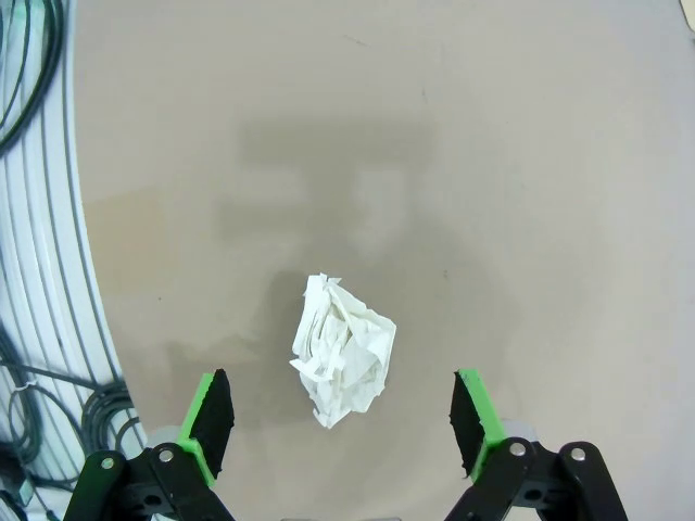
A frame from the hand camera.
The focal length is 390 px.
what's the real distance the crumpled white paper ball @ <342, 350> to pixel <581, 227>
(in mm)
121

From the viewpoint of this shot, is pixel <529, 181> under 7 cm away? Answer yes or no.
no

